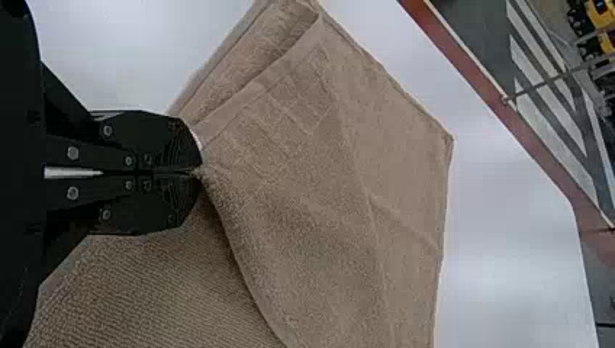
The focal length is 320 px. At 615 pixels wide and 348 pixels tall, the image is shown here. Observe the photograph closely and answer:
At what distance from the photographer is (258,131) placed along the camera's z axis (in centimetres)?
26.8

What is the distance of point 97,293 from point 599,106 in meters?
8.29

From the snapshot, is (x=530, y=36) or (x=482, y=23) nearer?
(x=482, y=23)

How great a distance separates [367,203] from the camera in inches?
12.66

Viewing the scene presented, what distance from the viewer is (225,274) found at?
22.3 cm

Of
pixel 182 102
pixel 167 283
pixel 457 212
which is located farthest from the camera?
pixel 457 212

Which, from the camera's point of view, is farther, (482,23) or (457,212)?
(482,23)

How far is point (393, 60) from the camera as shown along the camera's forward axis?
0.45 meters

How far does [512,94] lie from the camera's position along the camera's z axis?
331.5 centimetres

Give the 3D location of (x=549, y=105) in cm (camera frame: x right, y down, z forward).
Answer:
(323.9, -90.9, 417.3)

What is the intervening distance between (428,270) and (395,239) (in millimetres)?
65

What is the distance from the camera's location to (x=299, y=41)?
330mm

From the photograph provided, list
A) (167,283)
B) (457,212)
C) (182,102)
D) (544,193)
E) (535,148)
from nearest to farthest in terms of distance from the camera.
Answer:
(167,283)
(182,102)
(457,212)
(544,193)
(535,148)

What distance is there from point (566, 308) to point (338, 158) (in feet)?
1.89

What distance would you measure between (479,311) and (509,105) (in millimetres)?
3612

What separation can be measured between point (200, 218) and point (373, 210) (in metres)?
0.18

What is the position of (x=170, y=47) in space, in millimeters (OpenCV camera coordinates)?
(-112, -102, 254)

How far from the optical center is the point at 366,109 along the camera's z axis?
1.221 ft

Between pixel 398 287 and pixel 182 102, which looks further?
pixel 398 287

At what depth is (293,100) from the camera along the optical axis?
30.2cm

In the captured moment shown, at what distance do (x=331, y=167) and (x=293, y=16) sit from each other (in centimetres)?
17.0

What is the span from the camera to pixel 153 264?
0.20 m

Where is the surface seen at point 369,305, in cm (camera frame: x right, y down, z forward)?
(5.6, 12.1, 28.5)
